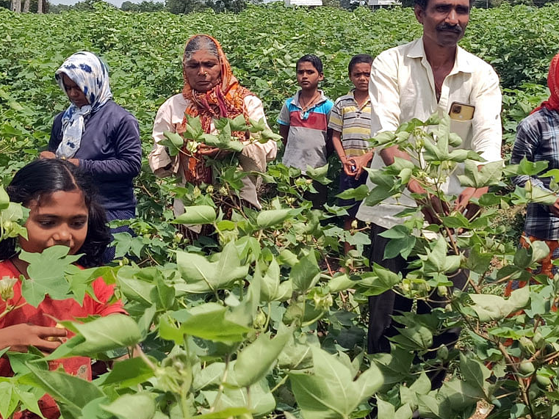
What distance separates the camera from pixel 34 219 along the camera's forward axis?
7.97 feet

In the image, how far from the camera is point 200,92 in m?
4.28

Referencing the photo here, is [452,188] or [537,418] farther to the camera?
[452,188]

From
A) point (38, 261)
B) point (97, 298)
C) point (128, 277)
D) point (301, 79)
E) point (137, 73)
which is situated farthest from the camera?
point (137, 73)

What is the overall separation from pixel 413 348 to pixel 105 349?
49.4 inches

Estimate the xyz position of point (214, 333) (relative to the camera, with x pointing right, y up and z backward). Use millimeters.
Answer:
(-58, -112, -801)

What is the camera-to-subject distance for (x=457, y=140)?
2.12 m

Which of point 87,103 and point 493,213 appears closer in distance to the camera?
point 493,213

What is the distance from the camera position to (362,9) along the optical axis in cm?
1980

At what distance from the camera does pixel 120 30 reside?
15.1 m

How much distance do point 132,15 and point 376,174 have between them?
1869cm

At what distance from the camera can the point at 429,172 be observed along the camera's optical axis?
2.00m

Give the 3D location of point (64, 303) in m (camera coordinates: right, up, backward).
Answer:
(-0.52, -0.23, -2.16)

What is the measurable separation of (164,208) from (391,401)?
104 inches

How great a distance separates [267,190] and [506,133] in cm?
225

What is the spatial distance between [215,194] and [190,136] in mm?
625

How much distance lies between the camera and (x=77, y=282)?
4.22 feet

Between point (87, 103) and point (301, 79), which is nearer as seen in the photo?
point (87, 103)

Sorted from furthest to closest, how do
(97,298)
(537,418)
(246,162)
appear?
1. (246,162)
2. (537,418)
3. (97,298)

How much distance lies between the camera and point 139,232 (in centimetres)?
368

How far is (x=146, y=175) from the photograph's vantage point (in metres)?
4.75

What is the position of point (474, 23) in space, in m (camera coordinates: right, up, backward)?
(3.44, 3.29, -15.05)

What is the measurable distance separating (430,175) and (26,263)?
1.08m
